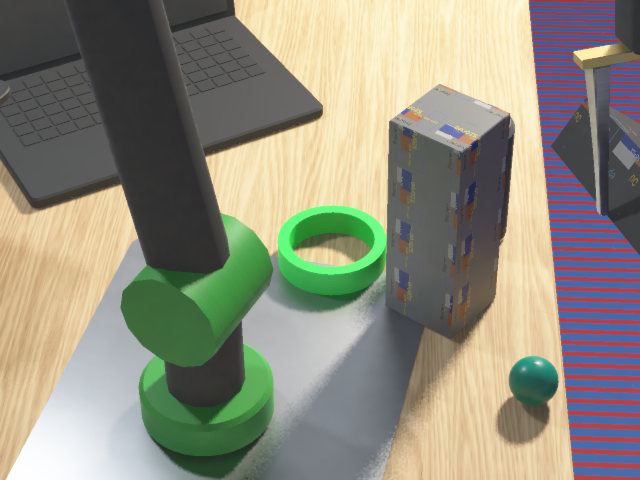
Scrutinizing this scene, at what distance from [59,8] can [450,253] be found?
56.3 cm

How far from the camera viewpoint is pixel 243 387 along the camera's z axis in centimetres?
117.6

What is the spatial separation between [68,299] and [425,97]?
14.31 inches

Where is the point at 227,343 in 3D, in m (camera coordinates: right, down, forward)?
(-0.069, 0.078, 1.129)

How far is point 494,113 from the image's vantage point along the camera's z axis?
118.1 cm

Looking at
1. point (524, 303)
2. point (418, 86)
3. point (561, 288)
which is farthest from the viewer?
point (561, 288)

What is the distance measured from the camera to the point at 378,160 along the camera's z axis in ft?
4.805

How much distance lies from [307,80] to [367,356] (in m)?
0.420

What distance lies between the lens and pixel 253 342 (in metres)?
1.267

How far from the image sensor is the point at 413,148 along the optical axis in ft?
3.853

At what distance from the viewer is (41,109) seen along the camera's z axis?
4.981ft

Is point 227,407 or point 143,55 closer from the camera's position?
point 143,55

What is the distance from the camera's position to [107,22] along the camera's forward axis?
0.967 m

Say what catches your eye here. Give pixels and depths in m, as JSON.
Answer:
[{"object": "laptop", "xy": [64, 109], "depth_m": 1.518}, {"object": "box", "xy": [445, 208], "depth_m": 1.186}]

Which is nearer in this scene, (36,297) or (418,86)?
(36,297)

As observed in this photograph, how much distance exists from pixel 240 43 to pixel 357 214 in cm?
33.4

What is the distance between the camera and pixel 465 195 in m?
1.177

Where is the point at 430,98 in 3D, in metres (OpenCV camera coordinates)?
(0.088, -0.113, 1.199)
